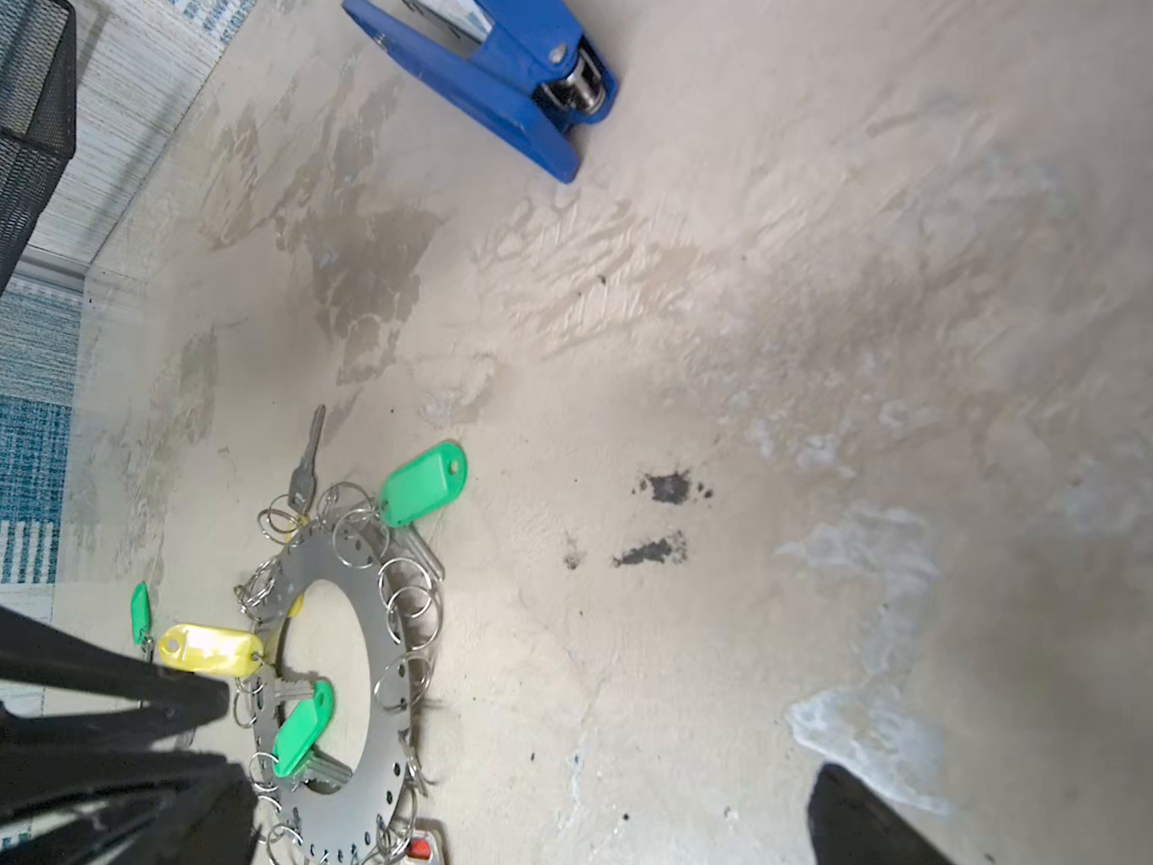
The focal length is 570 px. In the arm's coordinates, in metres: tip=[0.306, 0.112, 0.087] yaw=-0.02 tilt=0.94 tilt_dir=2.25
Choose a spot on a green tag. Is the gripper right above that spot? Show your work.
Green tag: pixel (424, 484)
Spot straight below the gripper: (708, 722)
Gap right in the picture ≈ -0.110 m
Gap up in the picture ≈ 0.071 m
Picture right, in the arm's axes = (cos(yaw), sin(yaw)) = (cos(-0.02), sin(-0.02)) = (1.000, -0.020)
Picture up, in the arm's axes = (-sin(yaw), cos(yaw)) = (0.020, 1.000)
Move = gap right · picture right + gap up · picture up = -0.110 · (1.000, -0.020) + 0.071 · (0.020, 1.000) = (-0.109, 0.073) m
Target = tip + move = (0.306, 0.112) + (-0.109, 0.073) = (0.197, 0.185) m
Distance to move = √((-0.109)² + 0.073²) = 0.131 m
Lined up (within 0.02 m)? 0.131 ≥ 0.02, so no
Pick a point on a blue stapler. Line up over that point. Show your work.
Blue stapler: pixel (536, 84)
Spot straight below the gripper: (708, 722)
Gap right in the picture ≈ -0.030 m
Gap up in the picture ≈ 0.177 m
Picture right, in the arm's axes = (cos(yaw), sin(yaw)) = (cos(-0.02), sin(-0.02)) = (1.000, -0.020)
Picture up, in the arm's axes = (-sin(yaw), cos(yaw)) = (0.020, 1.000)
Move = gap right · picture right + gap up · picture up = -0.030 · (1.000, -0.020) + 0.177 · (0.020, 1.000) = (-0.026, 0.178) m
Target = tip + move = (0.306, 0.112) + (-0.026, 0.178) = (0.280, 0.290) m
Distance to move = √((-0.026)² + 0.178²) = 0.180 m
Already lined up (within 0.02 m)? 0.180 ≥ 0.02, so no
